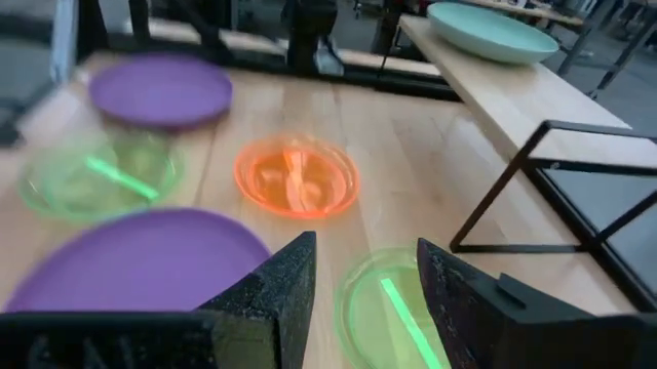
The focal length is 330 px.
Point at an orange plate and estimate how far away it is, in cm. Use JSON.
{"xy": [295, 172], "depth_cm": 42.7}
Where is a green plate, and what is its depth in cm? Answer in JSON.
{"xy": [101, 178], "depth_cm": 35.9}
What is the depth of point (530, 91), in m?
0.39
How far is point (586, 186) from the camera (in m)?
0.48
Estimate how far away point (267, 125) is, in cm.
49.7
